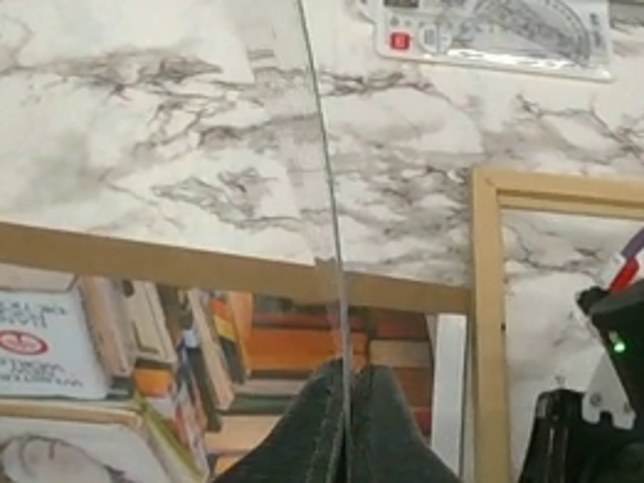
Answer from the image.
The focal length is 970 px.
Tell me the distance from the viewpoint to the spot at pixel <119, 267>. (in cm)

I'd say 57.8 centimeters.

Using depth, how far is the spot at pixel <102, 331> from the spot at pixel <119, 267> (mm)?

Around 41 millimeters.

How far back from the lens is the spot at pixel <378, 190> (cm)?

Roughly 62.3 centimeters from the viewpoint.

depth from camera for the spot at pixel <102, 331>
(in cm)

The camera is 56.0 centimeters from the spot at pixel <102, 331>.

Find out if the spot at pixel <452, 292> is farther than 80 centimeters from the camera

nope

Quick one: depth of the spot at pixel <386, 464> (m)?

Close to 0.101 meters.

